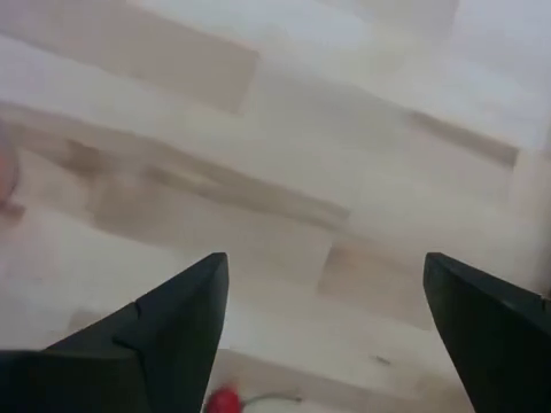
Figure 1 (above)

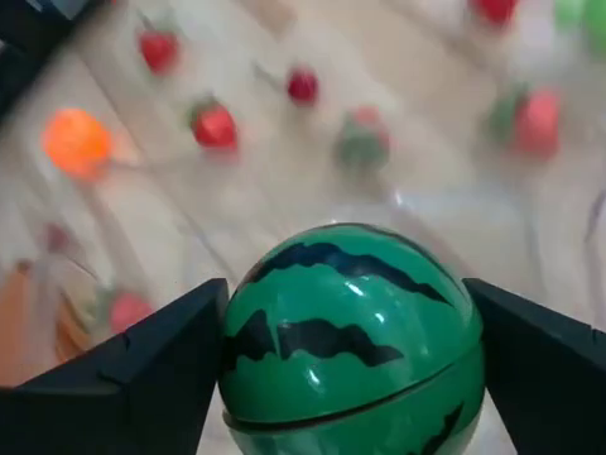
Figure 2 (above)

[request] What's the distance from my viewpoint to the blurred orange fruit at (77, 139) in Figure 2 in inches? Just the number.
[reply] 13.6
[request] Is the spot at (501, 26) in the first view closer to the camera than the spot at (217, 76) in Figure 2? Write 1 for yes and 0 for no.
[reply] 1
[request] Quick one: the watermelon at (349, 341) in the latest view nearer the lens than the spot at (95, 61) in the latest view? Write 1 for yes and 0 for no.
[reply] 1
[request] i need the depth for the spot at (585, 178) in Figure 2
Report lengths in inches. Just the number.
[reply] 8.3
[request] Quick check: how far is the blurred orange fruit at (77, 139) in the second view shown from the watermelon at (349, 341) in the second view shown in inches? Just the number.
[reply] 13.6
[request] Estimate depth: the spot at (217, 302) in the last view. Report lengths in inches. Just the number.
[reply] 3.7
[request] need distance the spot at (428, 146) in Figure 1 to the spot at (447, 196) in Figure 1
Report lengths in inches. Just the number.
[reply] 1.4
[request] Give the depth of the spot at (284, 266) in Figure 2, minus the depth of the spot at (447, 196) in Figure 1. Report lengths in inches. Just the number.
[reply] -5.7
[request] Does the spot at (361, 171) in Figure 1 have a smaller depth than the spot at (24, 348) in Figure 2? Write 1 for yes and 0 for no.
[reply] 1
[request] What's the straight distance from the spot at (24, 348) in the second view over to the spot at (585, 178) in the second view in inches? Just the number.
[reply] 16.7
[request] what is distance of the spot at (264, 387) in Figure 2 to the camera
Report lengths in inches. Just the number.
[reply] 3.1
